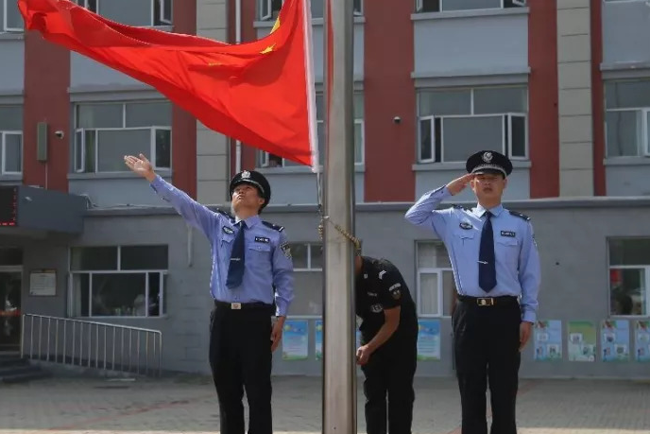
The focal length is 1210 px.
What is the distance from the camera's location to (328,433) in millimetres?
6699

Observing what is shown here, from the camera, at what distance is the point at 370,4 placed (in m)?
23.7

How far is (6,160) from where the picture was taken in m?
25.1

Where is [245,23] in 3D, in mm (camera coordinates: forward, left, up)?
(24208, 1594, 3867)

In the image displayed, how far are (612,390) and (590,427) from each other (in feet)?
18.5

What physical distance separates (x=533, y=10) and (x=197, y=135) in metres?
7.00

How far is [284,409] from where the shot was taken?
17.3 meters

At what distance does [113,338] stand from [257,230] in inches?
694

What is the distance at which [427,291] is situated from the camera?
23.3 metres

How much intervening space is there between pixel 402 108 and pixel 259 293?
16592mm

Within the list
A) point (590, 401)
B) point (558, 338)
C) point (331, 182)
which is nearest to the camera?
point (331, 182)

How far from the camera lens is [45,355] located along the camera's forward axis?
24.4m

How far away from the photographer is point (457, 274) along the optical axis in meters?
7.03

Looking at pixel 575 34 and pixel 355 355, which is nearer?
pixel 355 355

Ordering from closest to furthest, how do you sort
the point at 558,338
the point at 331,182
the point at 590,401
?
the point at 331,182
the point at 590,401
the point at 558,338

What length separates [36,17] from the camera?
725 cm

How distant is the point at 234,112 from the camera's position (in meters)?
7.10

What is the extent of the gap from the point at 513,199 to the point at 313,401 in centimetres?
650

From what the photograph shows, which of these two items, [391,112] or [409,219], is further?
[391,112]

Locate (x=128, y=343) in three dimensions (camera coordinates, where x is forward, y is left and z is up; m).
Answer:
(24.15, 3.90, -2.50)

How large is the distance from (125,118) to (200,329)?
459 cm

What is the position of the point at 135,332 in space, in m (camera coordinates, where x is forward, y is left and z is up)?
(24.17, 3.75, -2.28)

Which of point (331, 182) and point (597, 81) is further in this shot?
point (597, 81)
